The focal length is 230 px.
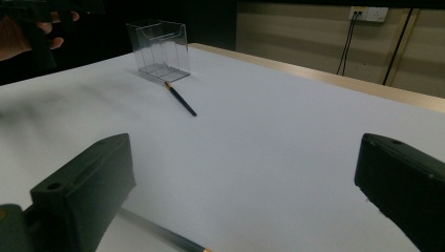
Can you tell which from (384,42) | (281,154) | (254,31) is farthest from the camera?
(254,31)

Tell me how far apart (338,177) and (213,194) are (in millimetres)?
127

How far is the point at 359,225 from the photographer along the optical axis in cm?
18.6

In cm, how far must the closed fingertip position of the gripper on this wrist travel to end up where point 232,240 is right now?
10.8

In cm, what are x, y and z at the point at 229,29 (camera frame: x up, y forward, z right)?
(62.2, 146.3, 5.1)

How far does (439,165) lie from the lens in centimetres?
6.1

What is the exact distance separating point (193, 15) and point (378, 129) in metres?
1.14

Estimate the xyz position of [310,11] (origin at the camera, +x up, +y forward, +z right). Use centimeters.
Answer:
(66.2, 129.6, 51.4)

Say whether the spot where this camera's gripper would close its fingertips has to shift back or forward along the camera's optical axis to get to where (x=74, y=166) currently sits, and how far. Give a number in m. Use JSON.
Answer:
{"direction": "back", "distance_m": 0.047}

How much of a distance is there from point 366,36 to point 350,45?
8.9 cm

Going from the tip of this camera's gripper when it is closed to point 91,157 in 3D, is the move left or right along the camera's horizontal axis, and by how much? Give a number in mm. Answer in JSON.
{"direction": "left", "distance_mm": 49}

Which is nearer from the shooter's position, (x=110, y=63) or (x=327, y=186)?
(x=327, y=186)

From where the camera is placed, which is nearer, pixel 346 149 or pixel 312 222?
pixel 312 222

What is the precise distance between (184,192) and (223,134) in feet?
0.34

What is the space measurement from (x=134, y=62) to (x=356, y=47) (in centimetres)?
124.9

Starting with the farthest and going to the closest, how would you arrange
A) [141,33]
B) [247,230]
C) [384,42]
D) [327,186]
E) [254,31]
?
[254,31], [384,42], [141,33], [327,186], [247,230]

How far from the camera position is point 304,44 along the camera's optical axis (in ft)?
4.59

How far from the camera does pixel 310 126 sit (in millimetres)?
307

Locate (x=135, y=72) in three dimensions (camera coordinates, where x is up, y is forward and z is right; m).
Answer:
(0.121, 0.512, -0.193)

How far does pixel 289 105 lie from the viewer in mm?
356

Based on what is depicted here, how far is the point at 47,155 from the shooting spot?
285mm

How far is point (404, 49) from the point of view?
118.1 centimetres

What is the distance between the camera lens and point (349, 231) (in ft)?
0.60

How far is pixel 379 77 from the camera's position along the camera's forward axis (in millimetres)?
1302

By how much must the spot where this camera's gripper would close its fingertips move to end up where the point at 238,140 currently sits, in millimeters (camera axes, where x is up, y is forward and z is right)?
(-9, 180, 13)

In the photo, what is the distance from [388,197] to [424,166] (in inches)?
0.64

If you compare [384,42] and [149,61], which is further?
[384,42]
